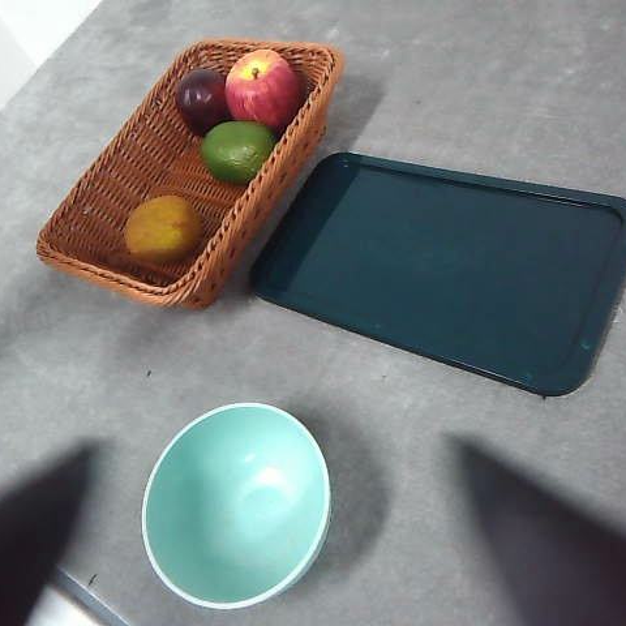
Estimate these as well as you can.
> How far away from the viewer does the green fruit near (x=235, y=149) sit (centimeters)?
51.3
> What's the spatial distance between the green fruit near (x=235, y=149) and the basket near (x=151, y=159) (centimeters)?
11.9
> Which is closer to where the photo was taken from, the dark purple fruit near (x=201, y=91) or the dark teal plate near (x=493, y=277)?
dark teal plate
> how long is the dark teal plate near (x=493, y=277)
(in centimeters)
26.6
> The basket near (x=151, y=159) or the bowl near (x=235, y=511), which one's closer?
bowl
